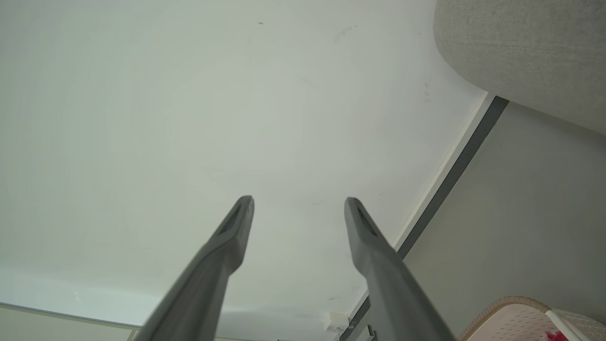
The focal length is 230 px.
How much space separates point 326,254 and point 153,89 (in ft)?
2.19

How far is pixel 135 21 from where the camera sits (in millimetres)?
428

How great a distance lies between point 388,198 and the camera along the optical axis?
0.66m

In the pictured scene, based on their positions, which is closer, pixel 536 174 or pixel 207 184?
pixel 536 174

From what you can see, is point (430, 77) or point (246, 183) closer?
point (430, 77)

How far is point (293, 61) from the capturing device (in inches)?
18.86

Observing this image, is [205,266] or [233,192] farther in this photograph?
[233,192]

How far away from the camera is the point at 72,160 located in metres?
0.56

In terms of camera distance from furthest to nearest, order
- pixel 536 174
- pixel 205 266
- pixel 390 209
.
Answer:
pixel 390 209 > pixel 536 174 > pixel 205 266

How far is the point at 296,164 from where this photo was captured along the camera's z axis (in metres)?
0.60

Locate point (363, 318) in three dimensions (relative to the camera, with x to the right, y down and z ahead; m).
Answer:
(0.248, 0.597, 0.914)

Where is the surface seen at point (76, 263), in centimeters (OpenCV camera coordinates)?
(-76.9, 31.9, 75.3)

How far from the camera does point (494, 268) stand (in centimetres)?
46.5

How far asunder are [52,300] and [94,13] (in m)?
1.10

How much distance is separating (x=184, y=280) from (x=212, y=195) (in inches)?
24.08

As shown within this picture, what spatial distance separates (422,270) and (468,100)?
1.586 feet

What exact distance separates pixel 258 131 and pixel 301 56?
19.1cm

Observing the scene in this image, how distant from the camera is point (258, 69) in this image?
485mm

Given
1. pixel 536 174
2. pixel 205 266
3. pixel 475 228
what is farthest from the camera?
pixel 475 228

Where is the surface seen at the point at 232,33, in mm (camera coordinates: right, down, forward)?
(-136, -270, 450)

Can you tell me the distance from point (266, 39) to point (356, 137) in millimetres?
294

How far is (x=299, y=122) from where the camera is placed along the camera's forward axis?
544 millimetres

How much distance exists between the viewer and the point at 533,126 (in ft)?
1.43
